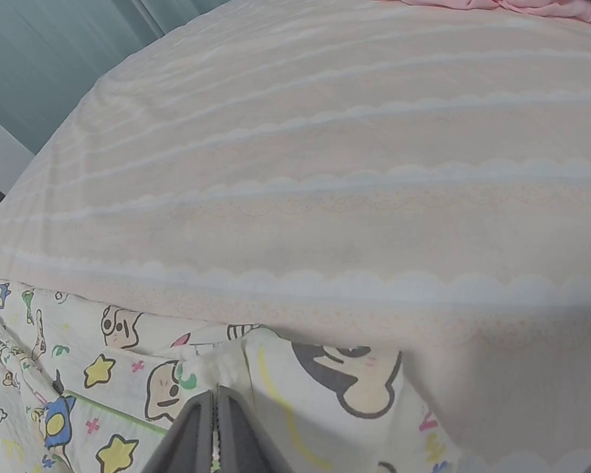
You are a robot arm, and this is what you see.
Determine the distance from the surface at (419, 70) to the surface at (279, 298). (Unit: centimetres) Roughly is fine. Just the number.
24
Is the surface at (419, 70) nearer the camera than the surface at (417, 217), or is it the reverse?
surface at (417, 217)
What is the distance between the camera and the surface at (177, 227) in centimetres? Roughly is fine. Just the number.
21
